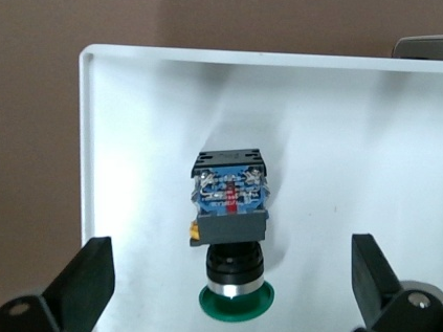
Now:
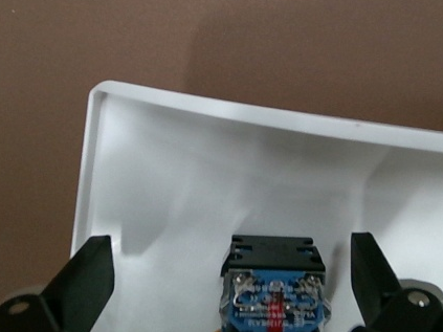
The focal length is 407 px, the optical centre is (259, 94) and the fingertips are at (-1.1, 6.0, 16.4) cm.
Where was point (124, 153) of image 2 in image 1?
[113, 98]
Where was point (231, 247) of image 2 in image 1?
[198, 158]
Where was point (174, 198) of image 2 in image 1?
[154, 129]
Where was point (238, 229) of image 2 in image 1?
[204, 146]
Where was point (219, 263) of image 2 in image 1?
[192, 173]
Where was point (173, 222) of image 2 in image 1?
[154, 146]
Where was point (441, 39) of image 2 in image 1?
out of view
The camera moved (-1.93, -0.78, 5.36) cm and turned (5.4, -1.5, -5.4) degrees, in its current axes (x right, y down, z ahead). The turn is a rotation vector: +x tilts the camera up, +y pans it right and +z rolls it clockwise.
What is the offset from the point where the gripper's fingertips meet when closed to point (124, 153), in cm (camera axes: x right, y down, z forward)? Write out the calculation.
In image 1: (113, 98)
Lens distortion: small
Without the rotation = (113, 98) rotated by (-5.4, 1.5, 5.4) degrees = (123, 123)
Parallax in y = 123 − 153 = -30 px
Pixels from centre = 123 − 94 = 29 px
Depth = (focal length × move down − pixels from centre × move ahead) / parallax = (407 × (-0.78) − 29 × 5.36) / (-30) = (-317.46 − 155.44) / (-30) = -472.9 / (-30) = 15.8 cm
Right of the camera = (x − centre x) × depth / focal length = (124 − 259) × 15.8 / 407 = -5.2 cm
Down from the camera = (y − centre y) × depth / focal length = (153 − 94) × 15.8 / 407 = 2.3 cm
From the fingertips = (right, down, depth) − fingertips = (-5.2, 2.3, 15.8) − (-1.1, 6.0, 16.4) = (-4.1, -3.7, -0.6) cm
Would closing now pinch that exact spot? no
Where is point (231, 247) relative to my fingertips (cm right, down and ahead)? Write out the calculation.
In image 1: (198, 158)
Lens distortion: small
Without the rotation = (198, 158) rotated by (-5.4, 1.5, 5.4) degrees = (200, 192)
Parallax in y = 192 − 247 = -55 px
Pixels from centre = 192 − 94 = 98 px
Depth = (focal length × move down − pixels from centre × move ahead) / parallax = (407 × (-0.78) − 98 × 5.36) / (-55) = (-317.46 − 525.28) / (-55) = -842.74 / (-55) = 15.3 cm
Right of the camera = (x − centre x) × depth / focal length = (231 − 259) × 15.3 / 407 = -1.1 cm
Down from the camera = (y − centre y) × depth / focal length = (247 − 94) × 15.3 / 407 = 5.8 cm
From the fingertips = (right, down, depth) − fingertips = (-1.1, 5.8, 15.3) − (-1.1, 6.0, 16.4) = (0.0, -0.2, -1.1) cm
Would closing now pinch that exact spot? yes
